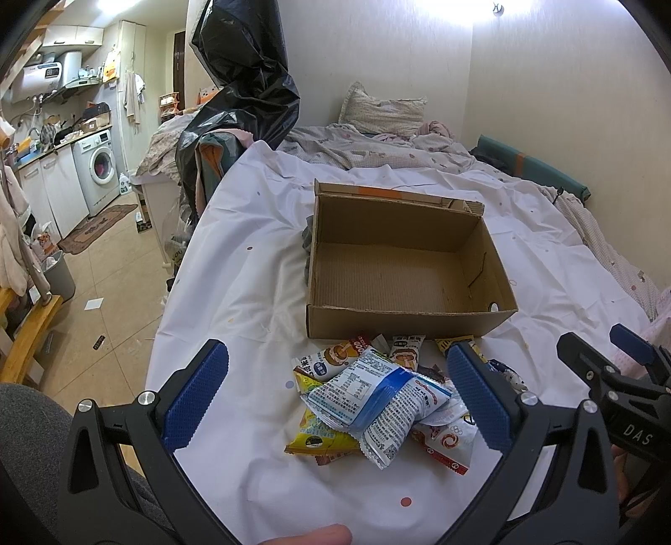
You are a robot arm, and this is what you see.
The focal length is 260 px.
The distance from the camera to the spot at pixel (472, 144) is 160cm.
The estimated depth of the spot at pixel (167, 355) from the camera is 28cm.
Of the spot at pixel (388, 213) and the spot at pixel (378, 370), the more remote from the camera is the spot at pixel (388, 213).
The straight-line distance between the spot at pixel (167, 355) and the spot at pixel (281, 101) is 93cm.
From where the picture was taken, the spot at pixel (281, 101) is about 82cm away.
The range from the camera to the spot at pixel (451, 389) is 23cm.
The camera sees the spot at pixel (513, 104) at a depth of 110cm.
